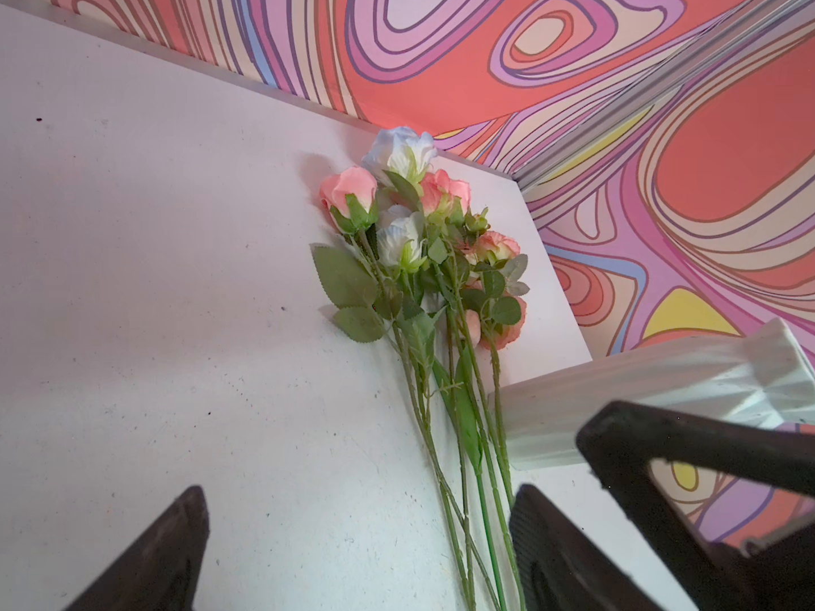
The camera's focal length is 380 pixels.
For a viewer looking at a mirror reflection of this photo, which item sits on the left-hand side, the pink rose at <355, 181> or the white vase at <749, 379>? the white vase
Seen by the camera, which item is not farther left, the pink rose at <355, 181> or the white vase at <749, 379>? the white vase
